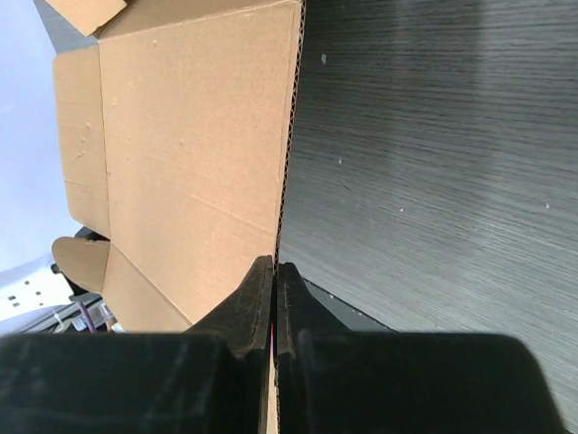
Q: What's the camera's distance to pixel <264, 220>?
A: 0.181 meters
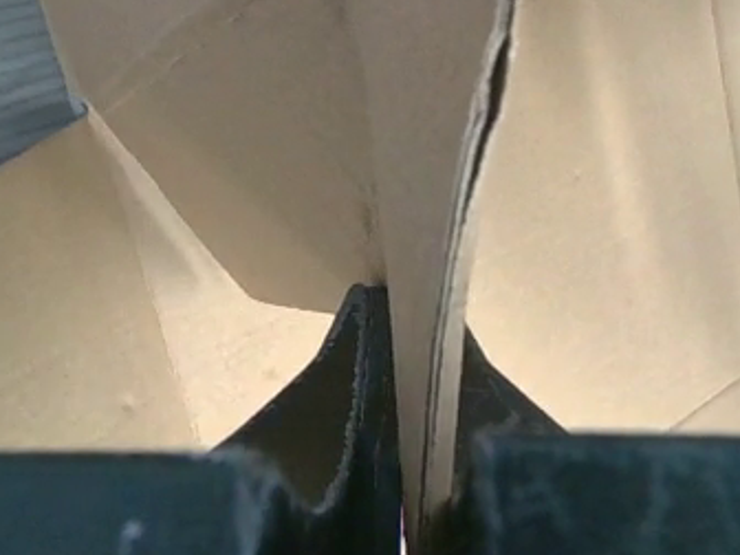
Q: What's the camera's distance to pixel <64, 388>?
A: 0.220 meters
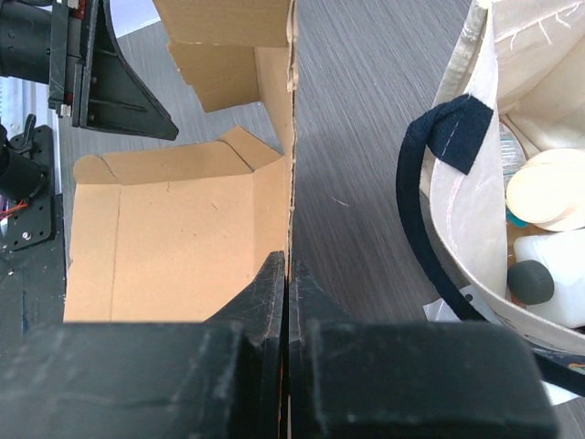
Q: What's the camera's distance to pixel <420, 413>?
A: 0.030 meters
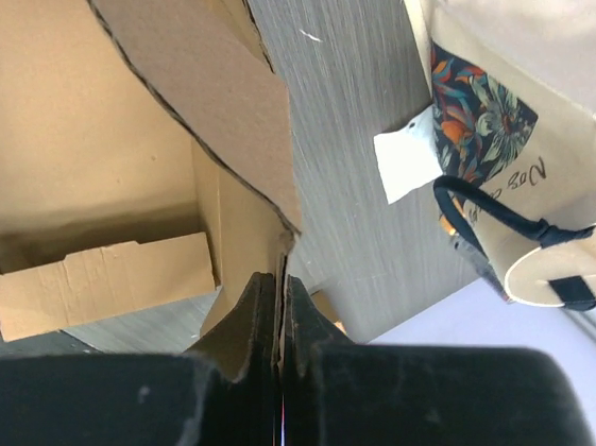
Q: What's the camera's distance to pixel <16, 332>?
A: 0.323 meters
